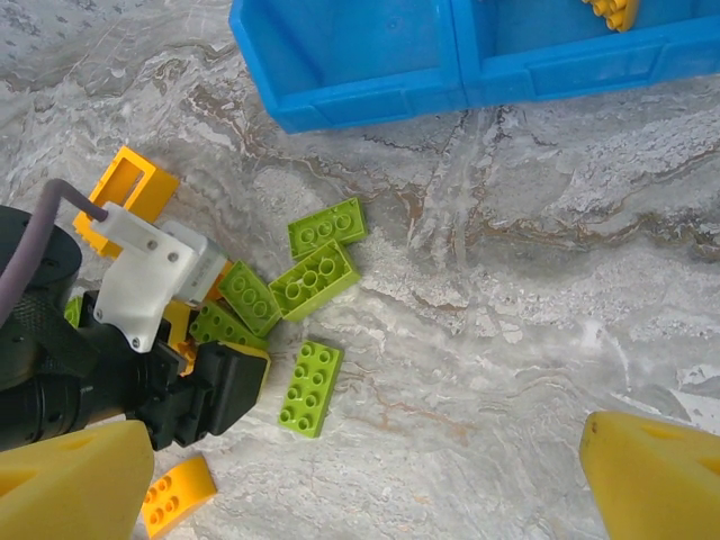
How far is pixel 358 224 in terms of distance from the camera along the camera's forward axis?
1.112 ft

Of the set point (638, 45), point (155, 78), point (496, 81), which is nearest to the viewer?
point (638, 45)

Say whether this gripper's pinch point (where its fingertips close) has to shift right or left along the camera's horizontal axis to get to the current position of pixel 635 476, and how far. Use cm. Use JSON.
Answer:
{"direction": "right", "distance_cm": 4.7}

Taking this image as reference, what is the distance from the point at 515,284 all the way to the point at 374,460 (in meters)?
0.151

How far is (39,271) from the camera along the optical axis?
0.176m

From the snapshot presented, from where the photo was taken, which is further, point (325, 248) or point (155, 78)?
point (155, 78)

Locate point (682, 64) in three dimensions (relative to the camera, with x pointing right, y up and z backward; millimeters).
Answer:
(183, 118, -249)

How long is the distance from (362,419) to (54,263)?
0.677ft

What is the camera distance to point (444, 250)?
315mm

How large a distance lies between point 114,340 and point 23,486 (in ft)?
0.650

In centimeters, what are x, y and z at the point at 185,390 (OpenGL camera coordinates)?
(-10.4, -7.1, -25.7)

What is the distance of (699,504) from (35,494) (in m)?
0.096

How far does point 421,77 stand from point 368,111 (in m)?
0.052

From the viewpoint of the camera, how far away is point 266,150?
0.410 metres

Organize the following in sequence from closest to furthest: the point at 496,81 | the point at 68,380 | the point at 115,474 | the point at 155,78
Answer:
the point at 115,474
the point at 68,380
the point at 496,81
the point at 155,78

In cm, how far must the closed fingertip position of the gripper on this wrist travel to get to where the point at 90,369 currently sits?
18.3

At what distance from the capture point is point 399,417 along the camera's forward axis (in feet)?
0.964

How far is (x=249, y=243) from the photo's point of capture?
38.7cm

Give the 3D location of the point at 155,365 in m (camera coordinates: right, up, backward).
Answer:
(-0.119, -0.055, -0.254)

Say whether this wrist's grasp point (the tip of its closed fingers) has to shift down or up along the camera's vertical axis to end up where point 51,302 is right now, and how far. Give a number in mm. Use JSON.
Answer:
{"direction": "up", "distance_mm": 22}

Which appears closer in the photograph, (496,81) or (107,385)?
(107,385)

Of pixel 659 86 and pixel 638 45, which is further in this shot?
pixel 659 86

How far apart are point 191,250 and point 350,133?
186 mm

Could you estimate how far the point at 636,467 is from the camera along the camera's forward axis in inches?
3.02

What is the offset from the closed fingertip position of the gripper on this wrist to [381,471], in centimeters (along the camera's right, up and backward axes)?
(1.2, -9.7, -19.5)

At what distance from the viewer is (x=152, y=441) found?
0.807 feet

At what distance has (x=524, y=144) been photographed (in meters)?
0.313
